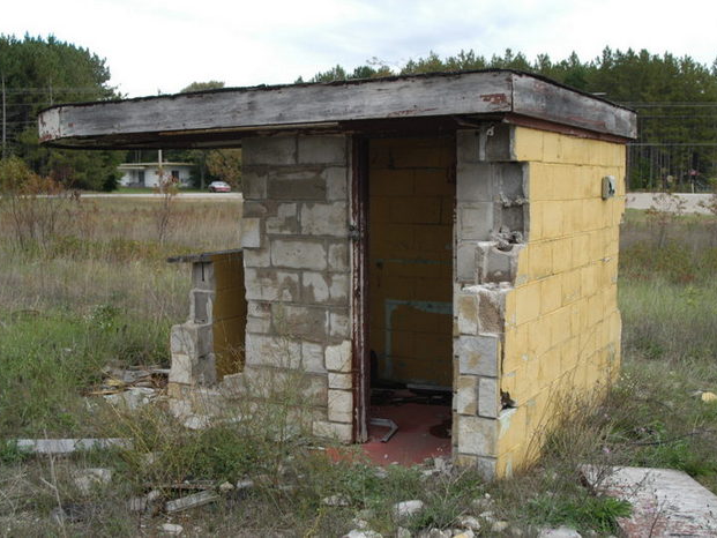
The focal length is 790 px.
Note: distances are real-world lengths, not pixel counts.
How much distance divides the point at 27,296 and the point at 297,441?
7525 mm

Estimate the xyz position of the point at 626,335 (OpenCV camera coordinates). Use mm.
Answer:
(3360, 833, 9897)

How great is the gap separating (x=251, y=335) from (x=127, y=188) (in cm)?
6384

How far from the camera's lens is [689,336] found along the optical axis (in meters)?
9.72

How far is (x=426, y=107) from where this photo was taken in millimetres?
5120

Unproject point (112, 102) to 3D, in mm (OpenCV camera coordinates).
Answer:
(-1964, -1332, 6353)

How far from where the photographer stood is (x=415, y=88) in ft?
16.9

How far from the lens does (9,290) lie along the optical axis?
11.4m

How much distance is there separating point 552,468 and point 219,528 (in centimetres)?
226

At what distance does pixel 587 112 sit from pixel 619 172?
1.66 m

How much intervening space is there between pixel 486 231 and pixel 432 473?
1726mm

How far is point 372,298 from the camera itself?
29.3 ft

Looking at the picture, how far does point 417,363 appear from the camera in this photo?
8.76 m

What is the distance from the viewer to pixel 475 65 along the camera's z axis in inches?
1318

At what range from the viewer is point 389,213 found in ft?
28.6

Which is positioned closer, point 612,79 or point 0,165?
point 0,165

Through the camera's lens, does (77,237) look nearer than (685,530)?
No

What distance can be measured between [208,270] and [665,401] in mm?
4407

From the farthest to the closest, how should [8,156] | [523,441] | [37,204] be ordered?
[8,156], [37,204], [523,441]

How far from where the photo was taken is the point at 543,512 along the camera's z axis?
4.75 metres

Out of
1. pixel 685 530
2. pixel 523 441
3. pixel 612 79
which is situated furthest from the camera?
pixel 612 79

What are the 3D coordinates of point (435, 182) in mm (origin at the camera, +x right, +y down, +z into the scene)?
(822, -913, 8405)

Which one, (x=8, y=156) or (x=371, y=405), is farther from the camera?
(x=8, y=156)
